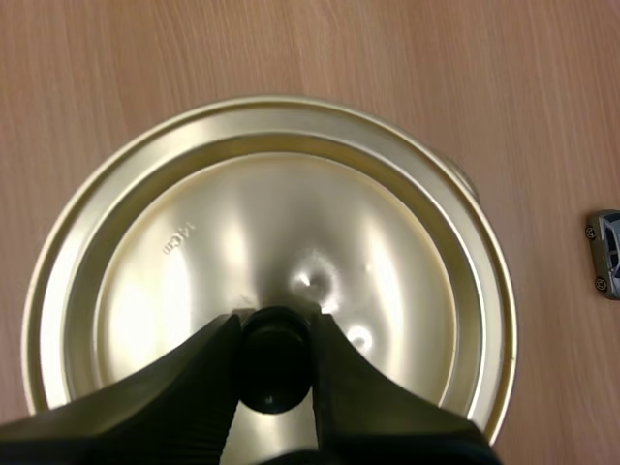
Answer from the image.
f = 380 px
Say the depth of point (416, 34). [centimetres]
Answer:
27.8 centimetres
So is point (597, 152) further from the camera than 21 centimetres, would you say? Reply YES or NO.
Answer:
YES
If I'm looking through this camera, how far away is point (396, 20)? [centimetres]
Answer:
27.6 centimetres
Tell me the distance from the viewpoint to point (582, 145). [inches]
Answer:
11.7 inches
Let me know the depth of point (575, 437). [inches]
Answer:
10.8 inches
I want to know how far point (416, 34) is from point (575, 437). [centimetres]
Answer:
32.1 centimetres
